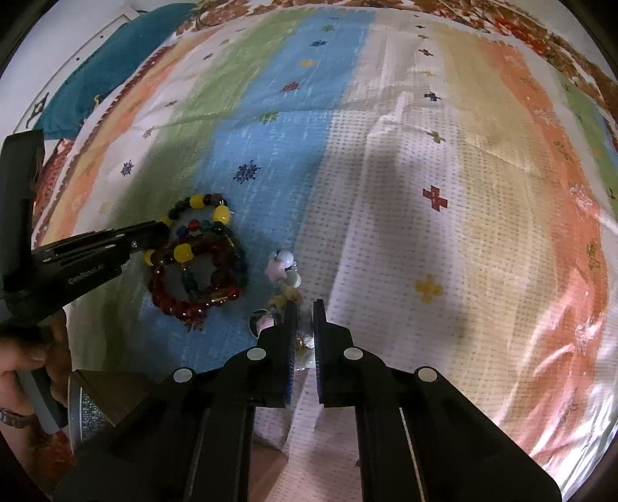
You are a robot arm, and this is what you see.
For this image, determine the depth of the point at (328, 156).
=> 6.4 in.
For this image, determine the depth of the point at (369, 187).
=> 5.8 in.
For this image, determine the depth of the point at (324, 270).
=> 5.5 in.
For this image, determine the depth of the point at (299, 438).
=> 4.4 in.
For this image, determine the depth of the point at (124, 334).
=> 5.9 in.
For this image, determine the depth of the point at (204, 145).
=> 7.8 in.
